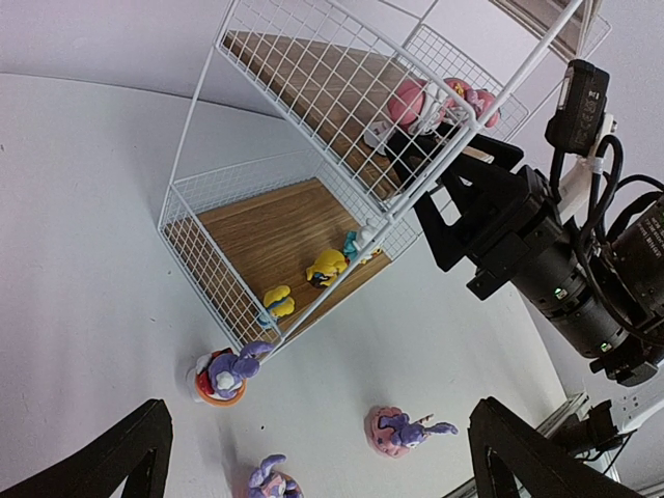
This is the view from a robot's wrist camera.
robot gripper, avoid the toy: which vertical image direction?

up

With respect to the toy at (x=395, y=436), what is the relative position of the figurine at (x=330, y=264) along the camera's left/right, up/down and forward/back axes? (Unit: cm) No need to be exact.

left: 7, up: 19 and forward: 7

